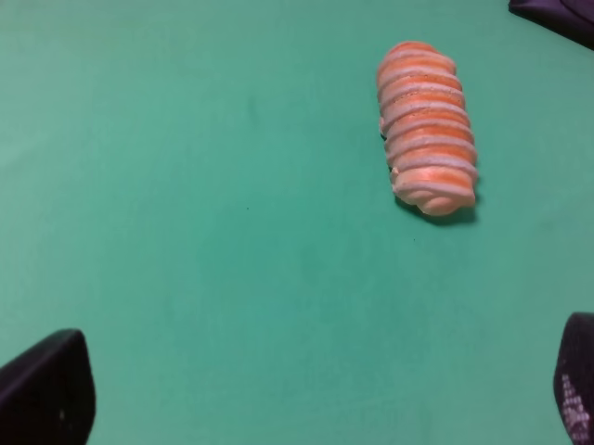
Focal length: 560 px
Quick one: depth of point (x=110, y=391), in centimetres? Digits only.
32.4
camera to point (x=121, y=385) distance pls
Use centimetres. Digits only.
32.6
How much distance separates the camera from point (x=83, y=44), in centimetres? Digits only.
45.2
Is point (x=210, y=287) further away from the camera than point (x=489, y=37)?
No
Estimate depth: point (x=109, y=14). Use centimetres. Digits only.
47.0
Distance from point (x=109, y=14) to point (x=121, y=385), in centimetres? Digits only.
30.8
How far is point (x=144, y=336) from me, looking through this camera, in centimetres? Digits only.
34.1
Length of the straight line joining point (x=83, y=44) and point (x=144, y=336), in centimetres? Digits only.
25.1
